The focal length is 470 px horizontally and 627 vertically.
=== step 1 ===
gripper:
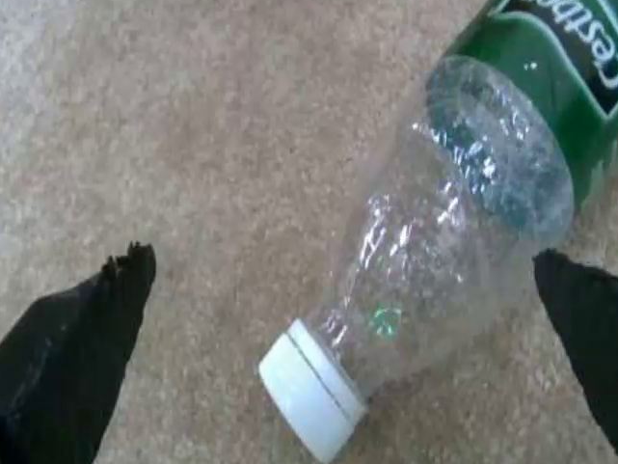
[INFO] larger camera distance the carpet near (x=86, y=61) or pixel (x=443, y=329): carpet near (x=86, y=61)
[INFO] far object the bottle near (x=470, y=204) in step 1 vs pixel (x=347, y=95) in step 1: pixel (x=347, y=95) in step 1
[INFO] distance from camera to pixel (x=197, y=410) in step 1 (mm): 180
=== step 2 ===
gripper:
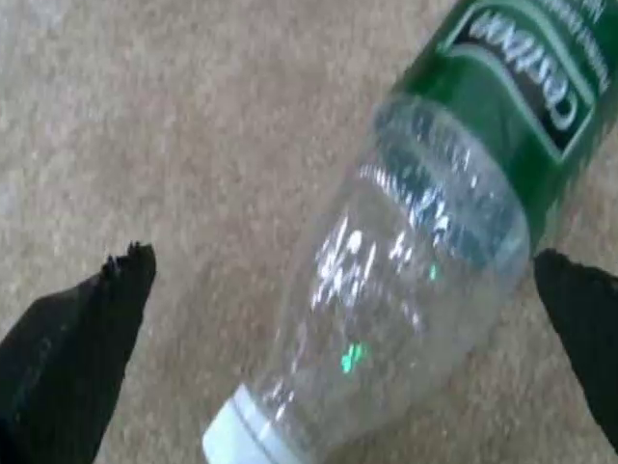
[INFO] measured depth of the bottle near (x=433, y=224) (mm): 125
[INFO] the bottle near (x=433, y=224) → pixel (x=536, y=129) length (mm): 34
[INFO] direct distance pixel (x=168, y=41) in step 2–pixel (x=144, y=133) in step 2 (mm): 45
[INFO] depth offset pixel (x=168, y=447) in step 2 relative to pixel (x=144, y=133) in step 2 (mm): -61
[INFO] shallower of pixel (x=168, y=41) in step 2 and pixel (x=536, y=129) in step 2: pixel (x=536, y=129) in step 2
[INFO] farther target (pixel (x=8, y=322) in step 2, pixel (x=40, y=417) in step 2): pixel (x=8, y=322) in step 2
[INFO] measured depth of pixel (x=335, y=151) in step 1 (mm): 213
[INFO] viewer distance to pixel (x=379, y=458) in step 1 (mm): 159
